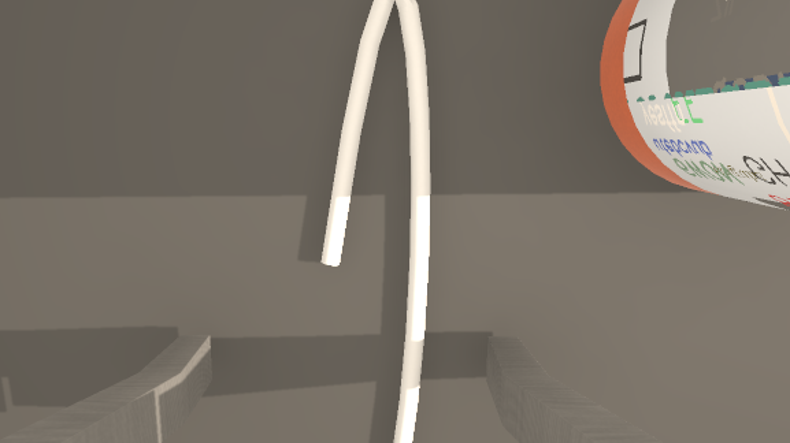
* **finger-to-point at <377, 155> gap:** 5.4 cm.
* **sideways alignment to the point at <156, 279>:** 5.2 cm to the left.
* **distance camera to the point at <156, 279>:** 15.0 cm.
